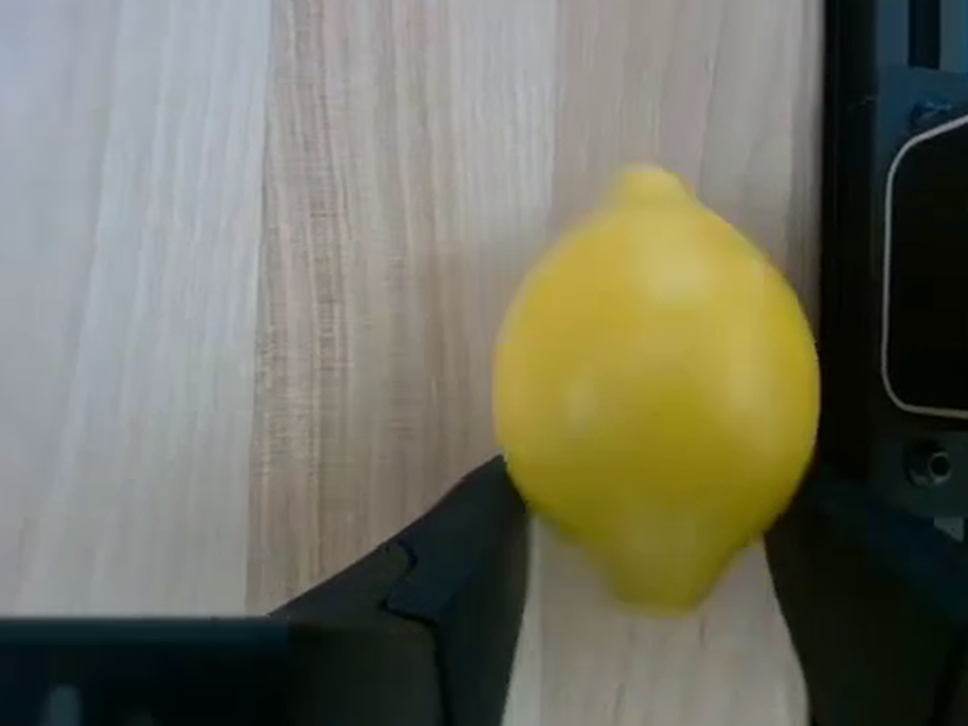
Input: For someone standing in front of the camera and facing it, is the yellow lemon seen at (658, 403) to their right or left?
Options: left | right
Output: left
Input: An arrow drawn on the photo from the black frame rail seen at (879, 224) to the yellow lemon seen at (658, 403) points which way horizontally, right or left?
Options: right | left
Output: left
